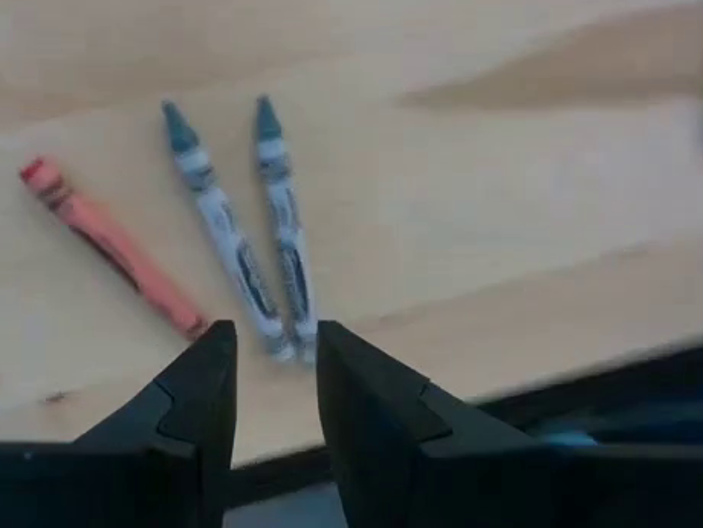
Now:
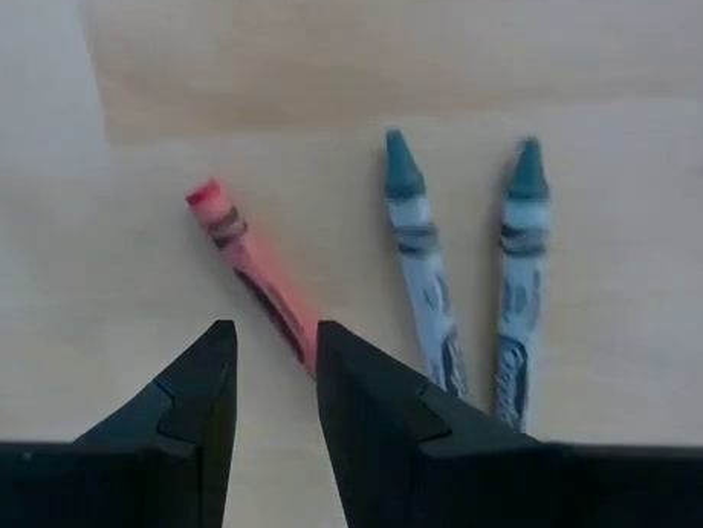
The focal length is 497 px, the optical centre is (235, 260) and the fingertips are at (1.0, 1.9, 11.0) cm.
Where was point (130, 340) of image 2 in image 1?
out of view
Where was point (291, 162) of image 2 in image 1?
[96, 136]
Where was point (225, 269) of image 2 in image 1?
[61, 228]
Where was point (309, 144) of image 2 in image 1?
[107, 120]
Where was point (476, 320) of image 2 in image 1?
[257, 233]
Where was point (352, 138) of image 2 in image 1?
[138, 112]
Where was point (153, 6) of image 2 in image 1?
out of view
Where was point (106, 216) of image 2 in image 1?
out of view
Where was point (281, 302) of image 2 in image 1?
[112, 247]
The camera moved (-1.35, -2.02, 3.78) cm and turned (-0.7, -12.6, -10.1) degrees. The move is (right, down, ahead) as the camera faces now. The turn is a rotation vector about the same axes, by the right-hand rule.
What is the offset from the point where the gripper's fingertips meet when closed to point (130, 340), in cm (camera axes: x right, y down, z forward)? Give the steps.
Same point in image 1: out of view, so can't triangulate
Depth by eye ≈ 13.5 cm
Right of the camera = (x - centre x) * depth / focal length = (130 - 235) * 13.5 / 497 = -2.9 cm
Down from the camera = (y - centre y) * depth / focal length = (340 - 260) * 13.5 / 497 = 2.2 cm
Offset = (right, down, depth) - fingertips = (-2.9, 2.2, 13.5) - (1.0, 1.9, 11.0) = (-3.9, 0.3, 2.5) cm
Between the fingers? no
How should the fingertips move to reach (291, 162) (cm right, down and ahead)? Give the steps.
Same point in image 1: (96, 136)
Lens distortion: small
With the camera's turn undone = (96, 136) rotated by (0.7, 12.6, 10.1) degrees = (231, 121)
Shift in x = 231 - 291 = -60 px
Pixels from centre = 231 - 235 = -4 px
Depth = (focal length * move right - pixels from centre * move ahead) / shift = (497 * (-1.35) - (-4) * 3.78) / (-60) = (-670.95 - (-15.12)) / (-60) = -655.83 / (-60) = 10.9 cm
Right of the camera = (x - centre x) * depth / focal length = (291 - 235) * 10.9 / 497 = 1.2 cm
Down from the camera = (y - centre y) * depth / focal length = (162 - 260) * 10.9 / 497 = -2.1 cm
Offset = (right, down, depth) - fingertips = (1.2, -2.1, 10.9) - (1.0, 1.9, 11.0) = (0.2, -4.0, -0.1) cm
Between the fingers? no
